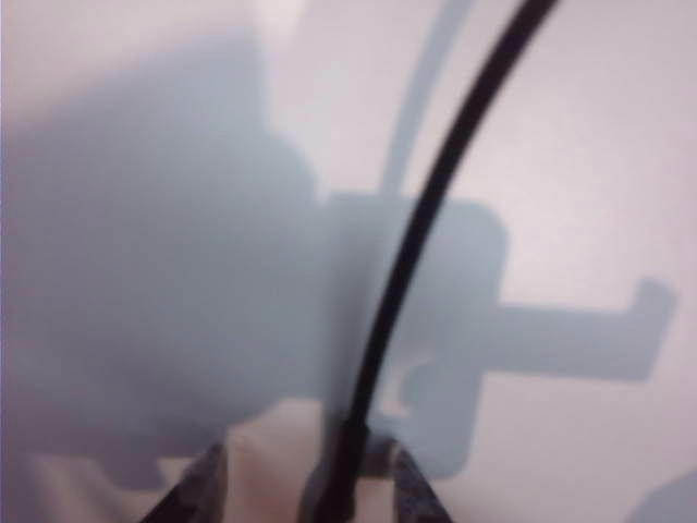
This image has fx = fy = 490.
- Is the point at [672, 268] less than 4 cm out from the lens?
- No
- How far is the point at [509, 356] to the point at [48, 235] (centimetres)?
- 8.8 cm
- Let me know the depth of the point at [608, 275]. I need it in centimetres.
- 8.9 cm
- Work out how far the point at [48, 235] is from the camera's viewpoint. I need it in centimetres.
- 8.9 cm
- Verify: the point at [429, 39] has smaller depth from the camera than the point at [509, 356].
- Yes
